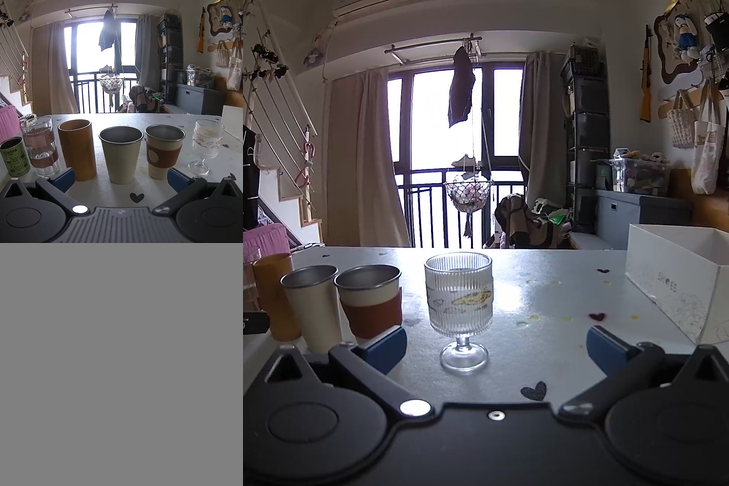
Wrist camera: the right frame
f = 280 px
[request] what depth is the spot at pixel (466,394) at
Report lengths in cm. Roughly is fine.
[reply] 25 centimetres
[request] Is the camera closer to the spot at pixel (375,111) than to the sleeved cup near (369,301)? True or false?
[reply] false
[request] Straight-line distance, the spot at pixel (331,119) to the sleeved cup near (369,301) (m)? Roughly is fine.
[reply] 3.13 metres
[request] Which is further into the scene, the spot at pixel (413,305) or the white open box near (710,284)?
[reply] the spot at pixel (413,305)
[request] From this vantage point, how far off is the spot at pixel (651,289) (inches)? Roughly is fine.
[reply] 17 inches
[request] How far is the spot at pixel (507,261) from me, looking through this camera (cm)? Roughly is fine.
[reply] 69 centimetres
